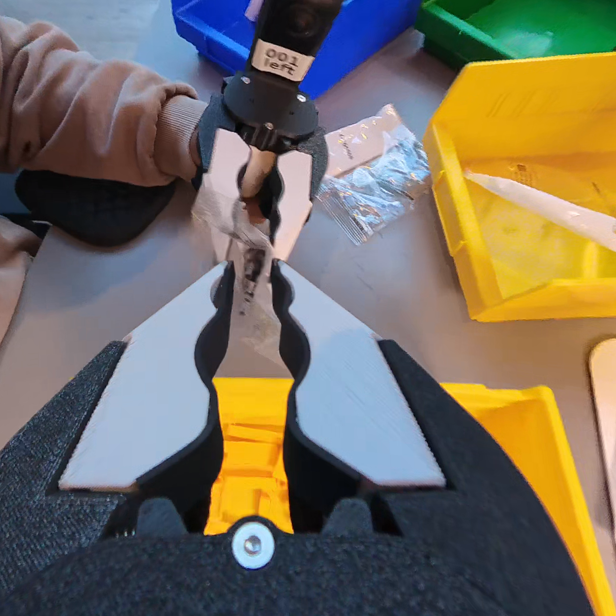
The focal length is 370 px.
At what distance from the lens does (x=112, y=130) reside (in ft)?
1.07

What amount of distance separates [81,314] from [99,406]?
0.31 metres

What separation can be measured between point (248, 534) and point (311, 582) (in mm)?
10

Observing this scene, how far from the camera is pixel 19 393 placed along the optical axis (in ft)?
0.98

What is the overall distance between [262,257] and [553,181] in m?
0.34

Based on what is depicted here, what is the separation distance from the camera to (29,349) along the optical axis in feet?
1.03

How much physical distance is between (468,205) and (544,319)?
12.2 cm

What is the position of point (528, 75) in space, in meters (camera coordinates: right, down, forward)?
(0.186, -0.202, 0.352)

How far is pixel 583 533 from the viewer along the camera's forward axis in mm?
203

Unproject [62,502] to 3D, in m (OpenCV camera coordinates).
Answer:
(-0.040, 0.031, 0.056)

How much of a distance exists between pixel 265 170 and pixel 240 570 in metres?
0.28

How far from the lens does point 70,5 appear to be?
164.7cm

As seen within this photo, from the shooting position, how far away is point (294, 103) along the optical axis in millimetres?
279

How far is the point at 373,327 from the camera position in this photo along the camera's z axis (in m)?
0.35

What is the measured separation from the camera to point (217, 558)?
49 millimetres

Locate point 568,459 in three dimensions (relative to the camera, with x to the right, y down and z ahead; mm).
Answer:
(132, 78, 216)

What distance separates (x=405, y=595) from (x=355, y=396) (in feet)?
0.12

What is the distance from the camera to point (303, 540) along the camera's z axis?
0.05 meters
